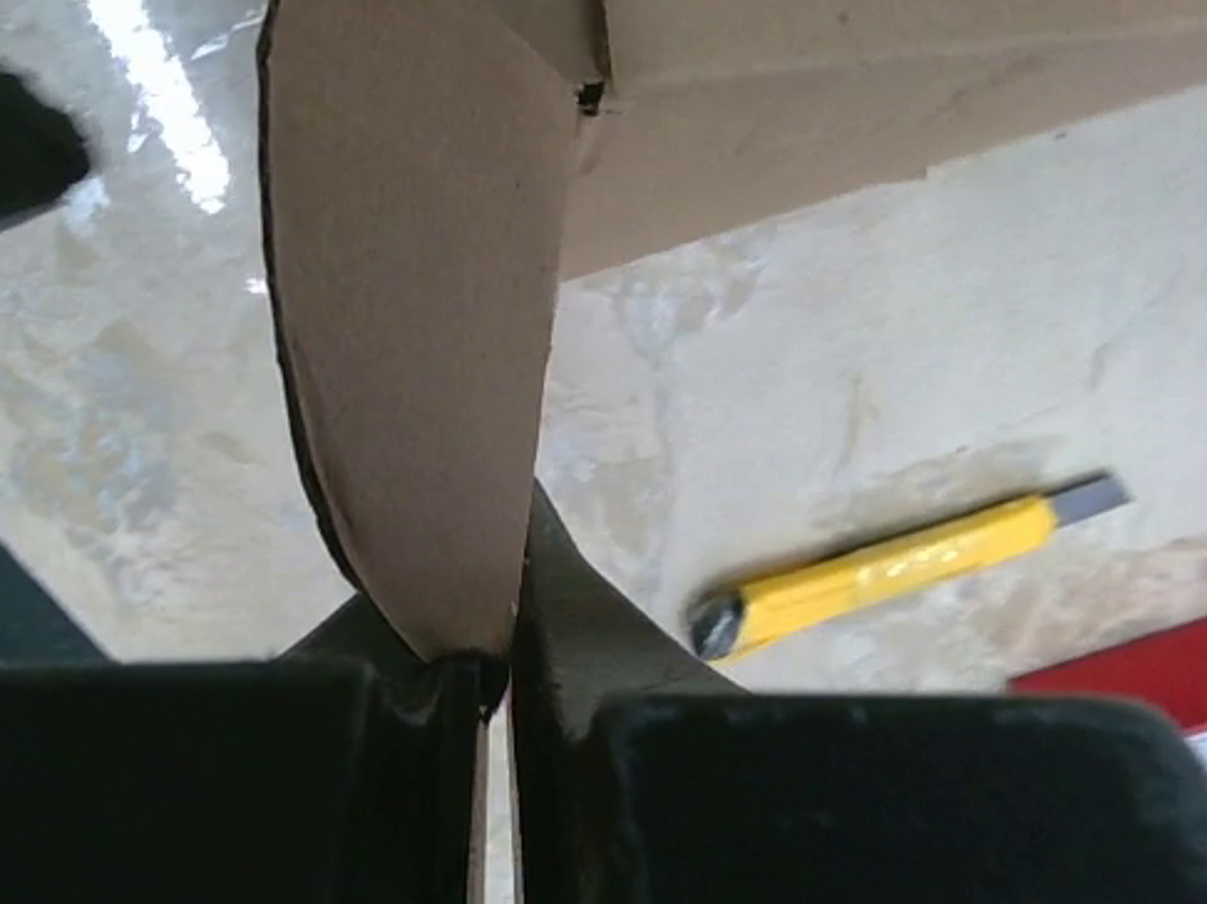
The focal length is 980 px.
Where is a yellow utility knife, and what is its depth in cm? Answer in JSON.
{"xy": [741, 619], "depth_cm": 31.9}
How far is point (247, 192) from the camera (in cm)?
21.8
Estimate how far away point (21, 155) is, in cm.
7.4
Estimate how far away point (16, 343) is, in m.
0.229
